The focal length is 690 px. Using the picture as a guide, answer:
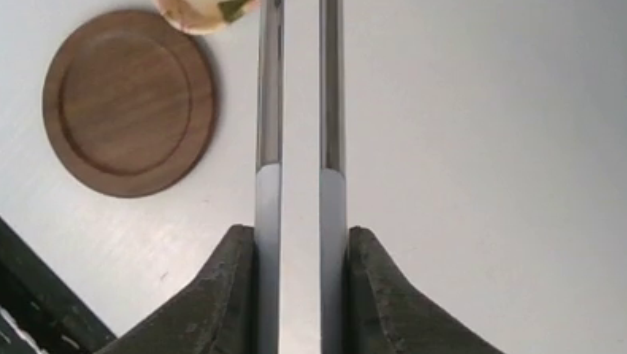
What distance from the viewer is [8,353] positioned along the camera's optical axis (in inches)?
13.76

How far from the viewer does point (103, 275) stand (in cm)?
34.0

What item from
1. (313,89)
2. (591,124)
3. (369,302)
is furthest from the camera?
(313,89)

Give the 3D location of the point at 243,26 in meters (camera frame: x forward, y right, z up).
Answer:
(0.320, -0.033, 0.071)

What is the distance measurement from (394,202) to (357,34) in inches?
3.07

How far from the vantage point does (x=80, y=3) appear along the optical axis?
33.5 cm

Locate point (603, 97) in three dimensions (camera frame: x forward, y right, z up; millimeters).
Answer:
(291, 124, 34)

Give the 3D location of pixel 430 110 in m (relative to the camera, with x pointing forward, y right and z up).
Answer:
(0.305, 0.052, 0.030)

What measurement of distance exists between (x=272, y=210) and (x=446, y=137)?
18.4 centimetres

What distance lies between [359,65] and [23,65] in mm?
171

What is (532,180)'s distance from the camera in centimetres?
29.8

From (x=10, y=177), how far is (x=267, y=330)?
27.2 centimetres

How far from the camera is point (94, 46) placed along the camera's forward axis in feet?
1.079

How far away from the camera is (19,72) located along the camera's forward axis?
0.343 meters

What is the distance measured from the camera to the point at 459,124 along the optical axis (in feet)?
0.994

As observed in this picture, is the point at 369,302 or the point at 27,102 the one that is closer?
the point at 369,302

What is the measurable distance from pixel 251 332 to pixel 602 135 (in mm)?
227

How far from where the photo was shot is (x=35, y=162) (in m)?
0.344

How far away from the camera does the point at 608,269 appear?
0.964 feet

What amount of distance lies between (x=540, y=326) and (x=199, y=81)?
7.44 inches

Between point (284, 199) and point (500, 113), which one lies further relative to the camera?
point (284, 199)

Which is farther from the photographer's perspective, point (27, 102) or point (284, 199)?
point (27, 102)

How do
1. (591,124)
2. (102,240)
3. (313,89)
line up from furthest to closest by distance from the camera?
(102,240) > (313,89) > (591,124)
